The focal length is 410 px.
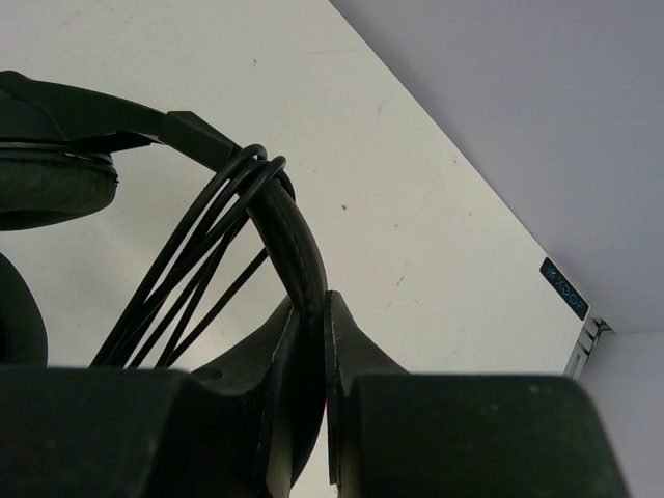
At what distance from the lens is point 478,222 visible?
22.77 inches

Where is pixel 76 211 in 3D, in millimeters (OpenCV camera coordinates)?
(-88, -15, 138)

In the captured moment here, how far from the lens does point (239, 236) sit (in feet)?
1.41

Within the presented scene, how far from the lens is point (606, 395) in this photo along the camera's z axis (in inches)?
22.59

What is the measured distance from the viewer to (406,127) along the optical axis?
1.855 feet

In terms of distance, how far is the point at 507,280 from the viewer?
0.57 metres

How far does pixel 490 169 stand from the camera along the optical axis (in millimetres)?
596

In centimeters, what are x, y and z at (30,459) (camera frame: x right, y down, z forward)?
(-2.2, 1.5, 3.0)

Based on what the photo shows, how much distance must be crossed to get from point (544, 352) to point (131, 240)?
546 mm

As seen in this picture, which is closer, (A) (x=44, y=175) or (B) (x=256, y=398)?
(B) (x=256, y=398)

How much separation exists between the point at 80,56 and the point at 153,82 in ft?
0.23

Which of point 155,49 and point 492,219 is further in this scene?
point 492,219

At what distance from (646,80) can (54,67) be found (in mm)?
598

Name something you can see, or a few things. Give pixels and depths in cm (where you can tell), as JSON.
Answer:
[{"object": "thin cable", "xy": [197, 259]}, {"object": "headphones", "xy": [125, 114], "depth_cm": 12.8}, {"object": "black headband", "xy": [296, 239], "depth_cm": 12.1}]

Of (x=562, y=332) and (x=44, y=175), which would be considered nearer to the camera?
(x=44, y=175)

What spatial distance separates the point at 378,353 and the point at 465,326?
18.18 inches

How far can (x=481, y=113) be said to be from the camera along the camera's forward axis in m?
0.55

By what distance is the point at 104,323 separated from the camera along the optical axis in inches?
14.13
